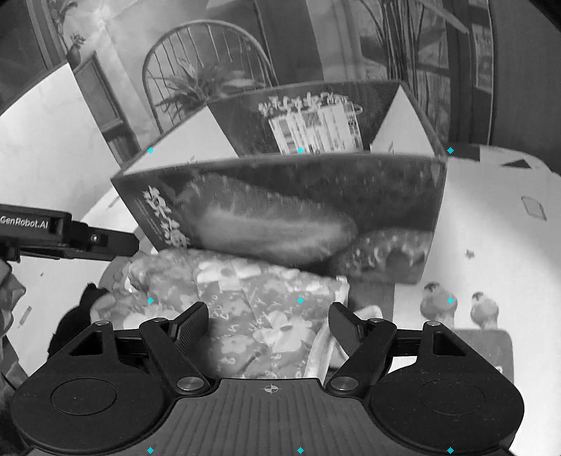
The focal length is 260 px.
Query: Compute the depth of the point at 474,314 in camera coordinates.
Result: 0.170 meters
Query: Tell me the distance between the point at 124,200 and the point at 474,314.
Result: 0.367 meters
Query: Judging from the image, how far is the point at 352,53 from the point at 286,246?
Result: 0.468 meters
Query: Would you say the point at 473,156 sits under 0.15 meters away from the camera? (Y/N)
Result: N
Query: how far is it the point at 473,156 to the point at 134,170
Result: 0.504 meters
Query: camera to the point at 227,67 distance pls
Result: 0.524 meters
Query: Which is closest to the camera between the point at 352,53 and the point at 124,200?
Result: the point at 124,200
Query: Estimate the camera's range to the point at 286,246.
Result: 0.226 meters
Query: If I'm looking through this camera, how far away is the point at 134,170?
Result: 0.265 meters
